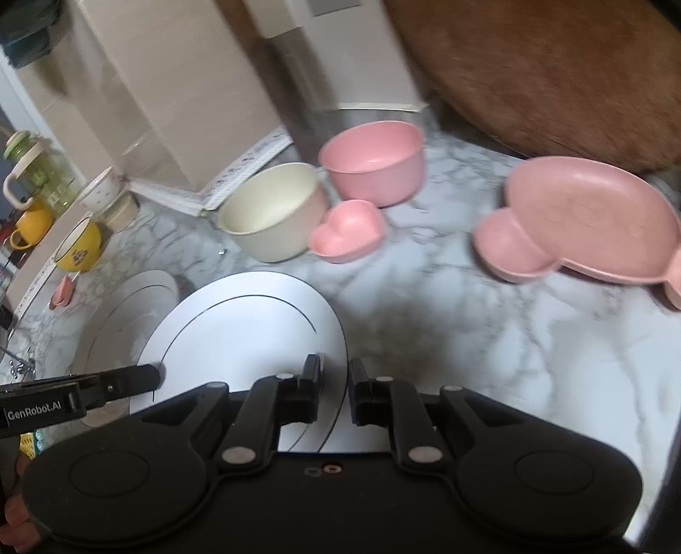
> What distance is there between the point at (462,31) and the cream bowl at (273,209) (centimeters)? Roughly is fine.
29 cm
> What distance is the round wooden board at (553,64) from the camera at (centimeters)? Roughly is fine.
18 cm
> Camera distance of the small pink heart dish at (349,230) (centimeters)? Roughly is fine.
31 cm
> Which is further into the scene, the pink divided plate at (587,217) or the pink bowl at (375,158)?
The pink bowl
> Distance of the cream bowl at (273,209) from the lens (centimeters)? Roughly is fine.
37 cm
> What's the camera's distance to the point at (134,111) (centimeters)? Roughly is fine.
25 cm
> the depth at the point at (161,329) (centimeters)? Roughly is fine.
19 cm
